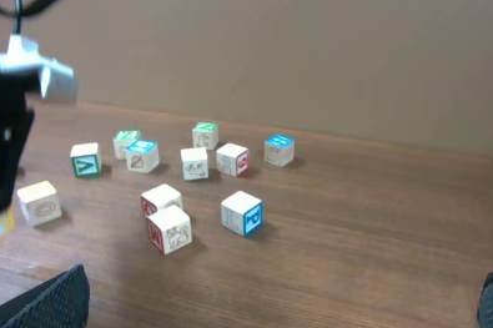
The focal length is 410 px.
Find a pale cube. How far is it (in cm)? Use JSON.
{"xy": [40, 205], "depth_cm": 40.3}
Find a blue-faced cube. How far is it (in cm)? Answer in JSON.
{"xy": [242, 206], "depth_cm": 39.9}
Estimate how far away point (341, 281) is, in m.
0.352
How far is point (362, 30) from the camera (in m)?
0.567
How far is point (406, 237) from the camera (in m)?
0.409
